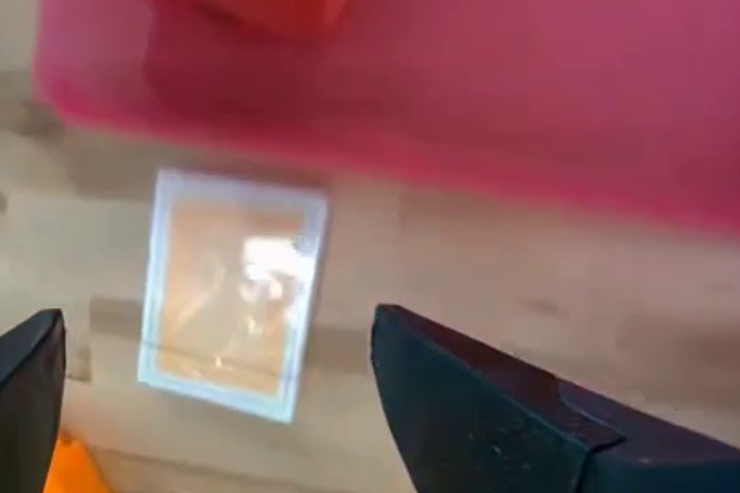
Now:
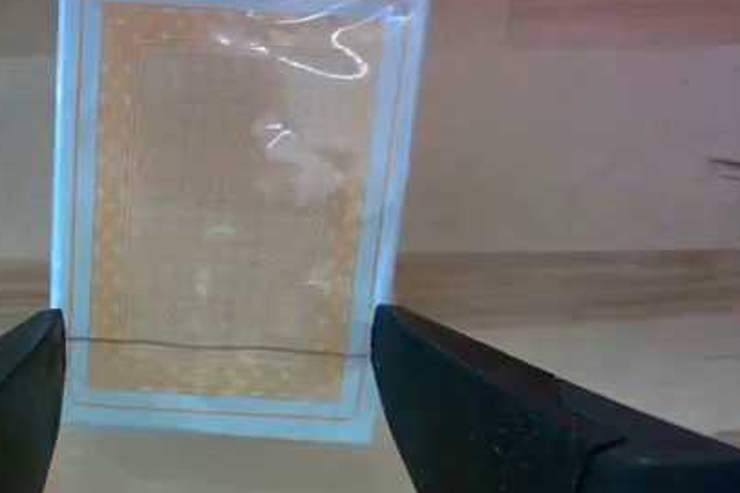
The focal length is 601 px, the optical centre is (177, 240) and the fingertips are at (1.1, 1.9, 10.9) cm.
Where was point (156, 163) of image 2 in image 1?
[197, 267]
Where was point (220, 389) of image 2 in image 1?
[219, 381]
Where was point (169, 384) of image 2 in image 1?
[193, 372]
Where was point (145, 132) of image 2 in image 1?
[191, 254]
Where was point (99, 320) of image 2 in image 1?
[162, 336]
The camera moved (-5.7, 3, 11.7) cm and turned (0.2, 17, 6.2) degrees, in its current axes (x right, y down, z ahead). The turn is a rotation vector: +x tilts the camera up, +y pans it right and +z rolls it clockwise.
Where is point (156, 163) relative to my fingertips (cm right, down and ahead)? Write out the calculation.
Same point in image 1: (197, 267)
Lens distortion: small
Corrected for the turn = (197, 267) rotated by (-0.2, -17, -6.2) degrees = (18, 278)
Parallax in x = 18 - 156 = -138 px
Pixels from centre = 18 - 177 = -159 px
Depth = (focal length × move right - pixels from centre × move ahead) / parallax = (601 × (-5.7) - (-159) × 11.7) / (-138) = (-3425.7 - (-1860.3)) / (-138) = -1565.4 / (-138) = 11.3 cm
Right of the camera = (x - centre x) × depth / focal length = (156 - 177) × 11.3 / 601 = -0.4 cm
Down from the camera = (y - centre y) × depth / focal length = (163 - 240) × 11.3 / 601 = -1.4 cm
From the fingertips = (right, down, depth) - fingertips = (-0.4, -1.4, 11.3) - (1.1, 1.9, 10.9) = (-1.5, -3.3, 0.4) cm
If I closed now, would that point be between the fingertips? no
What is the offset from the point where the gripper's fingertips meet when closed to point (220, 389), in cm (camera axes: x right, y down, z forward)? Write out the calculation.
Same point in image 1: (219, 381)
Lens distortion: small
Corrected for the turn = (219, 381) rotated by (-0.2, -17, -6.2) degrees = (54, 390)
Parallax in x = 54 - 220 = -166 px
Pixels from centre = 54 - 177 = -123 px
Depth = (focal length × move right - pixels from centre × move ahead) / parallax = (601 × (-5.7) - (-123) × 11.7) / (-166) = (-3425.7 - (-1439.1)) / (-166) = -1986.6 / (-166) = 12.0 cm
Right of the camera = (x - centre x) × depth / focal length = (220 - 177) × 12.0 / 601 = 0.9 cm
Down from the camera = (y - centre y) × depth / focal length = (389 - 240) × 12.0 / 601 = 3.0 cm
From the fingertips = (right, down, depth) - fingertips = (0.9, 3.0, 12.0) - (1.1, 1.9, 10.9) = (-0.2, 1.1, 1.1) cm
If I closed now, would that point be between the fingertips? maybe
